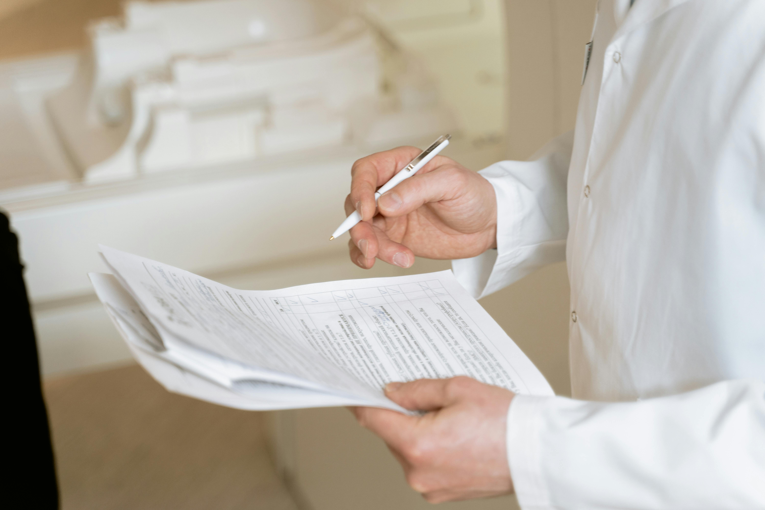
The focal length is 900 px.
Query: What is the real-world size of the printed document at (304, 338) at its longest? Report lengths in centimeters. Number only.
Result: 26.6
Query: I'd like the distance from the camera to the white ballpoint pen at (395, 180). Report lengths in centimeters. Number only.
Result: 68.5
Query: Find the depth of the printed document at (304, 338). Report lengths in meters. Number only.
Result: 0.579
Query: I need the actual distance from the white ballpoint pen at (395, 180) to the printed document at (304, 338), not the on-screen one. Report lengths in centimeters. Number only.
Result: 16.4
